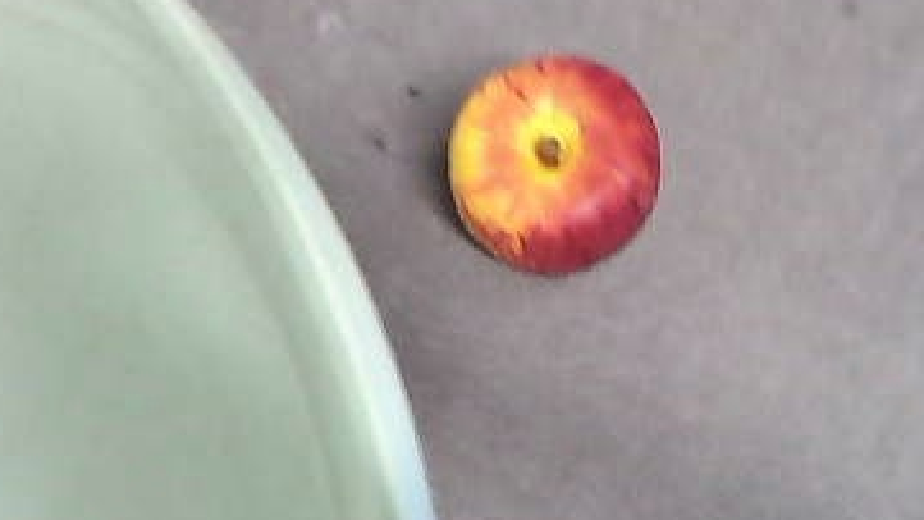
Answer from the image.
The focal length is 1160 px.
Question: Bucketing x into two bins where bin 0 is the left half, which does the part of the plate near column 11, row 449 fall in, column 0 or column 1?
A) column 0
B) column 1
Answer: A) column 0

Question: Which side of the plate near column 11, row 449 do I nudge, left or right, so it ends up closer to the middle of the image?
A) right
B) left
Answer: B) left

